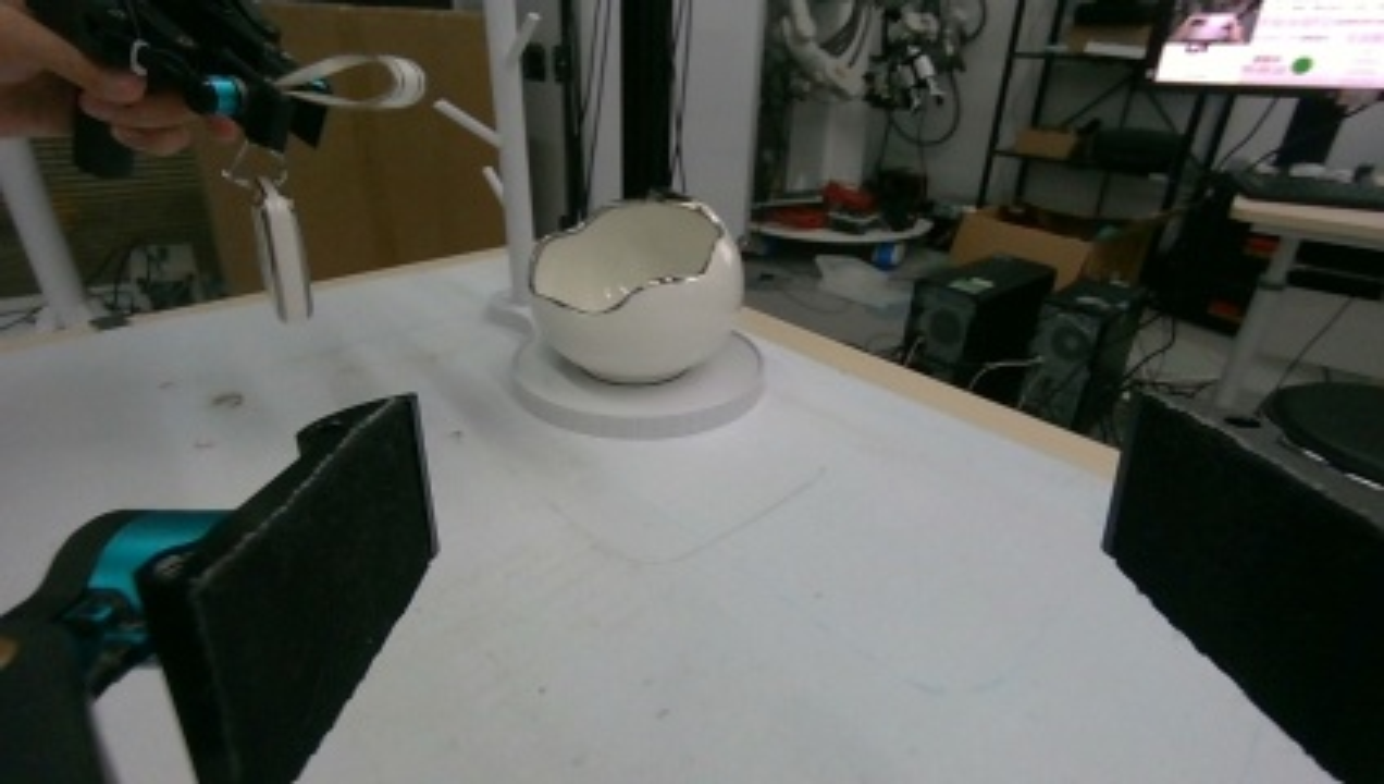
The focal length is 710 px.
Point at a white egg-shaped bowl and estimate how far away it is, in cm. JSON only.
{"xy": [621, 318], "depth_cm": 39.2}
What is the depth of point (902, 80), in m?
2.67
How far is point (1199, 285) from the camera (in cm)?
236.4
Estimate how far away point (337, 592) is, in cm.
7.1
